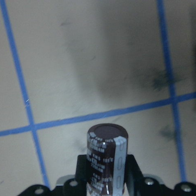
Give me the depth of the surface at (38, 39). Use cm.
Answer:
30.5 cm
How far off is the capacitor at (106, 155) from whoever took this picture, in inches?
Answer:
5.2 in
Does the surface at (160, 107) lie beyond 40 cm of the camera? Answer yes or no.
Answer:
no
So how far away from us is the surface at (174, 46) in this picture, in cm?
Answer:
30.0 cm
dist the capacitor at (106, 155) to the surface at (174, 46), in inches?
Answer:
9.3 in
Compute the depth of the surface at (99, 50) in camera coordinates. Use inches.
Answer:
12.0 in
